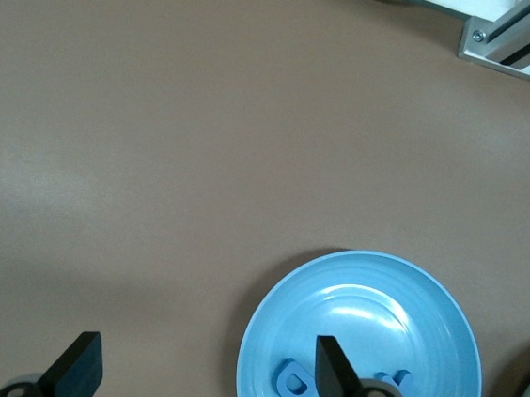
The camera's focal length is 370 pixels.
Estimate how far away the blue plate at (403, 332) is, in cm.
30.3
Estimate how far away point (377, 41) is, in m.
0.34
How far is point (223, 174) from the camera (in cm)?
32.0
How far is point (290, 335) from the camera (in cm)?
30.5
